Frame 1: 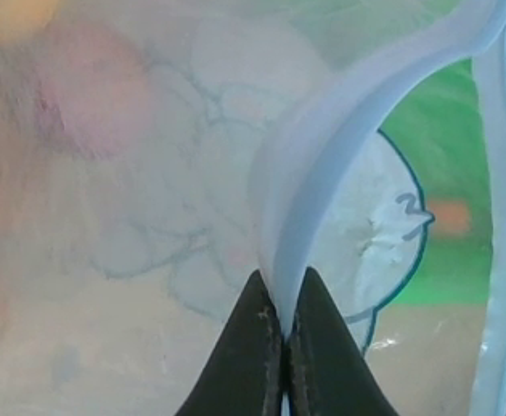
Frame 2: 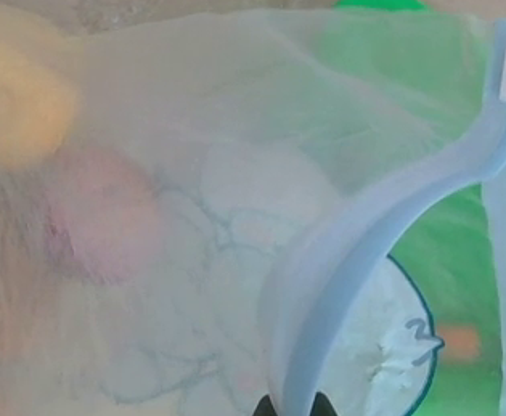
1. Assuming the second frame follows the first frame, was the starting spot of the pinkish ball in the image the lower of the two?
no
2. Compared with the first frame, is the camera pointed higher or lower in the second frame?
higher
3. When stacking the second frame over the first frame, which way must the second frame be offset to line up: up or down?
up
